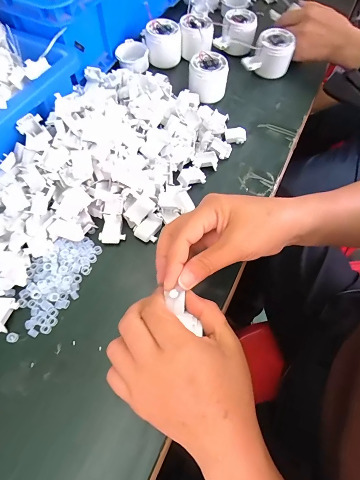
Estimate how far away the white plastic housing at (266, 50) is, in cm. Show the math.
Endpoints: (289, 31), (257, 75)
True size ≈ 9.2 cm
Size in pixels = √((289 - 257)² + (75 - 31)²) = 54 px
Focal length ≈ 280 px
Distance = focal length × true size / size in pixels = 280 × 9.2 / 54 = 47.7 cm
